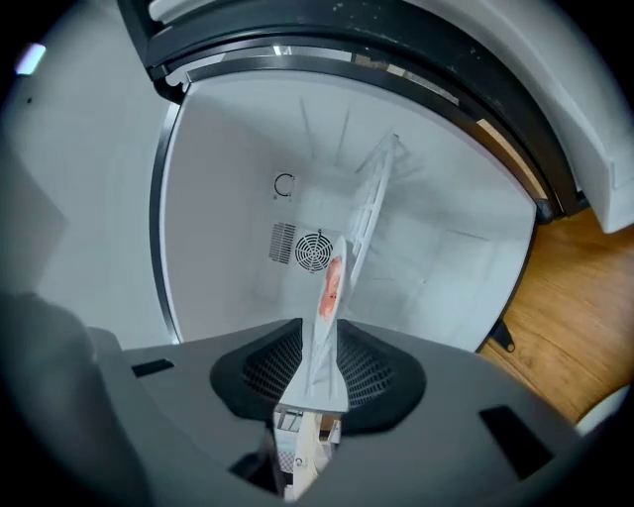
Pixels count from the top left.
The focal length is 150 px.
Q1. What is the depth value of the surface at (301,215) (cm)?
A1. approximately 30.0 cm

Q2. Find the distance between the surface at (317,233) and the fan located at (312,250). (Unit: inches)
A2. approximately 1.4 in

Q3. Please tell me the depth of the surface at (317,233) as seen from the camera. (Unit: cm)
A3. approximately 30.1 cm

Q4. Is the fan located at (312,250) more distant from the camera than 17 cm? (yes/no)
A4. yes

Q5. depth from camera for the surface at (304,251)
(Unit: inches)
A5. approximately 12.1 in

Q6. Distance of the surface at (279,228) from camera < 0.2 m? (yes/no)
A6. no

